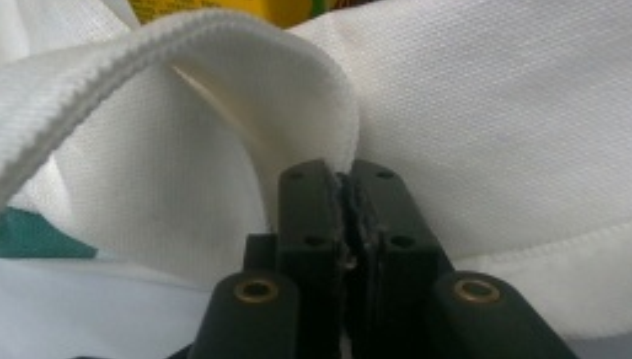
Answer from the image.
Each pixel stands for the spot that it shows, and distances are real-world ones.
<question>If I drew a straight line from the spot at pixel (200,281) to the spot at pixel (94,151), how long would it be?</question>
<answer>4.3 centimeters</answer>
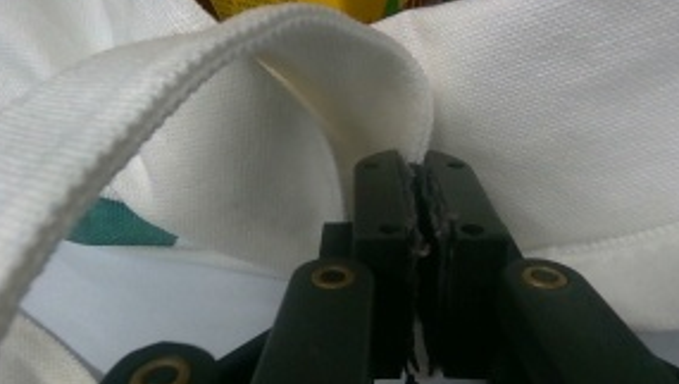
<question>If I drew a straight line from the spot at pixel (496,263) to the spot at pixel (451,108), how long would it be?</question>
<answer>3.4 centimeters</answer>
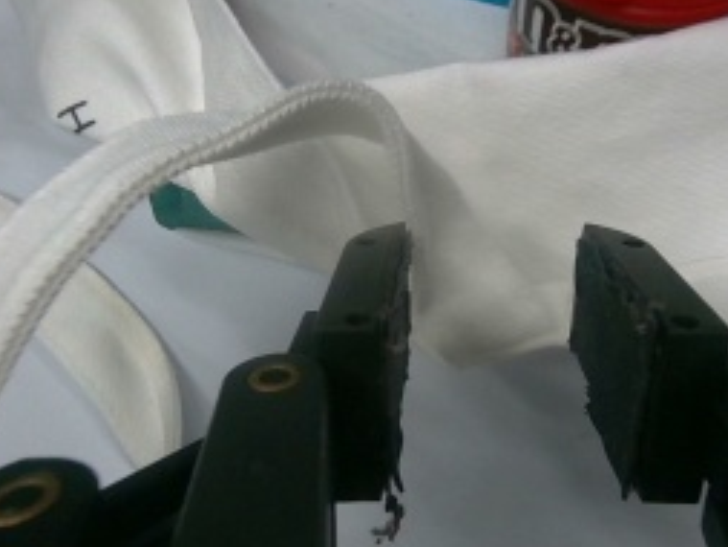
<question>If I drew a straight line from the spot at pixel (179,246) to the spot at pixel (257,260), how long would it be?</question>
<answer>2.5 centimeters</answer>
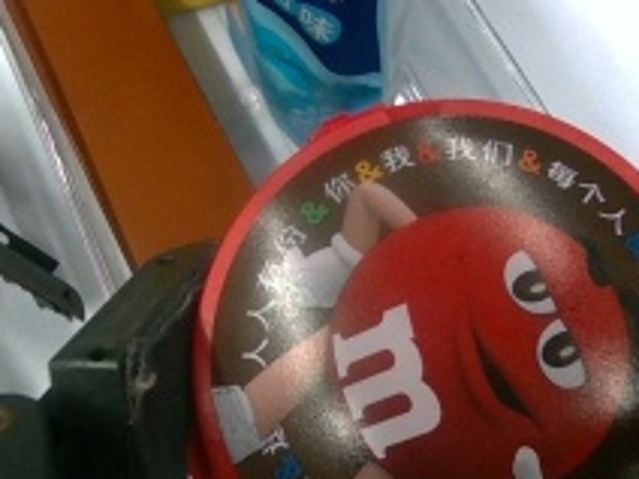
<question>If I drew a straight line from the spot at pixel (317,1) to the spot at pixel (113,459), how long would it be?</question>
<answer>15.4 centimeters</answer>
